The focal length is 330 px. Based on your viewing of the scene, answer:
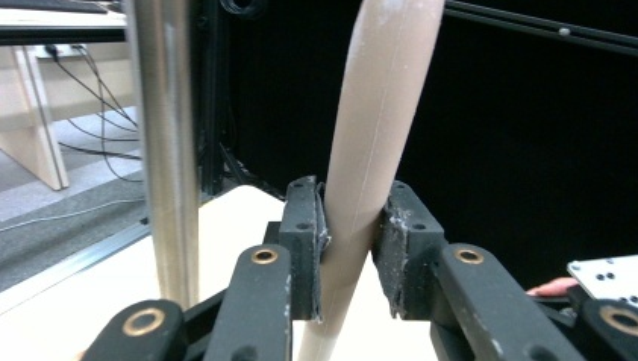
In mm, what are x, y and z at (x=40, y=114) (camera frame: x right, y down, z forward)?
(-1130, -268, 1315)

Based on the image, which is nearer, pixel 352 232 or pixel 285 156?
pixel 352 232

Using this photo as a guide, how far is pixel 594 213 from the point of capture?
2.801ft

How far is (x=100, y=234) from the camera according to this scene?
1.33 m

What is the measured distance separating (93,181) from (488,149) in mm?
1722

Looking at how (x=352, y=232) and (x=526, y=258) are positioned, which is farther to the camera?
(x=526, y=258)

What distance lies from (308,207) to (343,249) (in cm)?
1.7

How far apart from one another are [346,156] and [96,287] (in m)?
0.47

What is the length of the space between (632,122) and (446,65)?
445 mm

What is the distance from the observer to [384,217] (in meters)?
0.09

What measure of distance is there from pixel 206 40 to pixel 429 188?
970mm

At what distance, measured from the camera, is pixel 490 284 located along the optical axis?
0.06m

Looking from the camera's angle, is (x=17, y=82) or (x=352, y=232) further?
(x=17, y=82)

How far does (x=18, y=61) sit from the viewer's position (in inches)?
46.68

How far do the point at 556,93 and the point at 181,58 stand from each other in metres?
0.97

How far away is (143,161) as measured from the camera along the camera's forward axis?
0.11 metres

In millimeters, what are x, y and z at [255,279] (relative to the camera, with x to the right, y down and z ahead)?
(-12, 19, 62)

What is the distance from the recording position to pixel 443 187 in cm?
105.8

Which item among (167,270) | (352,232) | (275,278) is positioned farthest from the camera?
(167,270)

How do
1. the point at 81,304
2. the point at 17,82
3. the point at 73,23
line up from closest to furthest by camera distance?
the point at 81,304 < the point at 73,23 < the point at 17,82

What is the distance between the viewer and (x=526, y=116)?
86.3 centimetres

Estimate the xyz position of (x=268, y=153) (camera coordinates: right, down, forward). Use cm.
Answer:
(-21.4, -11.4, 140.7)

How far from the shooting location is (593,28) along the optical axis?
2.424ft
